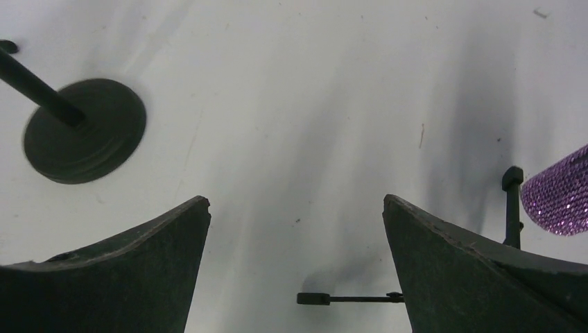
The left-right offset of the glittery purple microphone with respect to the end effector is 13.7 cm to the right.
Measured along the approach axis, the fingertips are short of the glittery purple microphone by 0.8 cm.
